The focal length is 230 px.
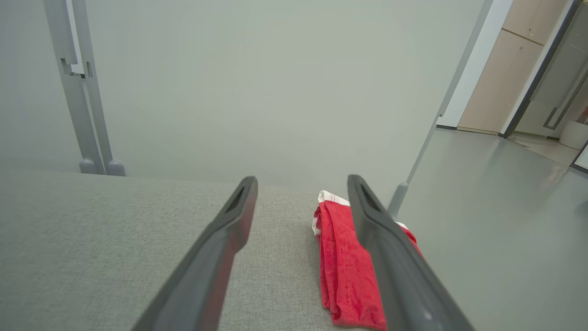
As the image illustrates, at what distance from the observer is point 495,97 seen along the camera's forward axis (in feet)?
10.55

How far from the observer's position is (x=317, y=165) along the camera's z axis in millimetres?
757

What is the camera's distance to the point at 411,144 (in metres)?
0.78

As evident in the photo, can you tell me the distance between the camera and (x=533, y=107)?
3.39m

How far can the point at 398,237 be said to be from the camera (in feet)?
0.24

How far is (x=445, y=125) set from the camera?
3.32 metres

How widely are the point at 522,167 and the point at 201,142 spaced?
3.15m

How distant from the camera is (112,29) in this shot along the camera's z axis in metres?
0.50

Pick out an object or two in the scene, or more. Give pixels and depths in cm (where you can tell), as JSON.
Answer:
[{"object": "slanted pole", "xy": [427, 137]}, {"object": "folded garment", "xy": [337, 257], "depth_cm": 24.8}]

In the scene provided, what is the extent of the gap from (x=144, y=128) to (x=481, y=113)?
13.996ft

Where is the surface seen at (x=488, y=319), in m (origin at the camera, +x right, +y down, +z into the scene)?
(0.678, 0.531, 0.748)

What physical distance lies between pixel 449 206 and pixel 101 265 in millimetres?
1668

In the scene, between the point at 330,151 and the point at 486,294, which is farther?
the point at 486,294

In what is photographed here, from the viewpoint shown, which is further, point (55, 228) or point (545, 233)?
point (545, 233)

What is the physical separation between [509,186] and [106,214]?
255.1 centimetres

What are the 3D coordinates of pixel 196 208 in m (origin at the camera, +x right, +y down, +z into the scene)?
(-0.143, 0.065, 0.339)

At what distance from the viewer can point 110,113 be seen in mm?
584
